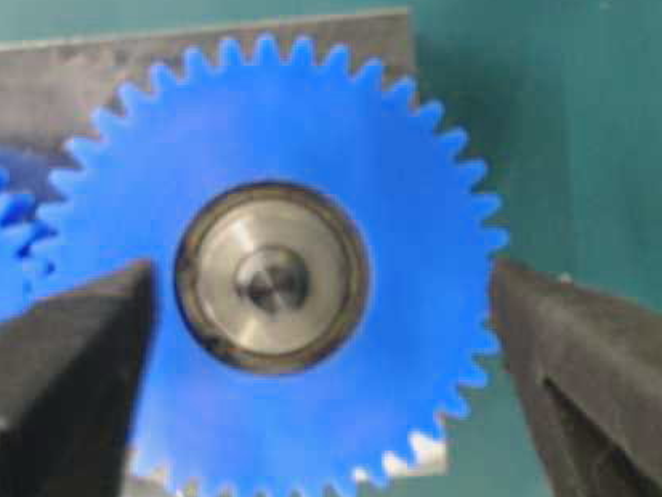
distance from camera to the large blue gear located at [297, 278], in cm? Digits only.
16.7

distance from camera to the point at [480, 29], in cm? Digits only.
24.3

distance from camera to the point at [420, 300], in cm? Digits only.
18.3

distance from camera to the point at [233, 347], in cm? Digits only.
18.1

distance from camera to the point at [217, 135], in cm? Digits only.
17.7

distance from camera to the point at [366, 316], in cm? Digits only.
18.3

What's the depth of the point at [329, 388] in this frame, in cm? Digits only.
18.3

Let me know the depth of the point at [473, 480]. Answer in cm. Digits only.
25.3

